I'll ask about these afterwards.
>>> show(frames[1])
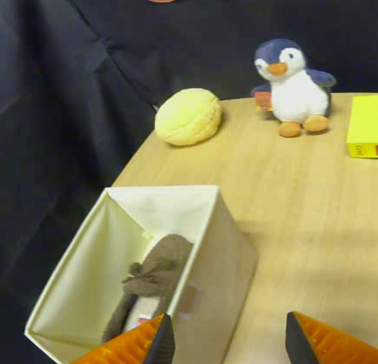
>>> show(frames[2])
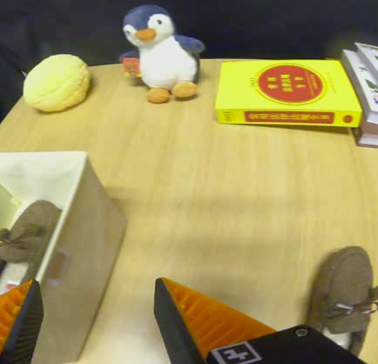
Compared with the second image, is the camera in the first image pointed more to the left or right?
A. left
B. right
A
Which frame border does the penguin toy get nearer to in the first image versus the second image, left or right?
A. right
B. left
A
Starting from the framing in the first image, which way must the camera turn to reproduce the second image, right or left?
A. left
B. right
B
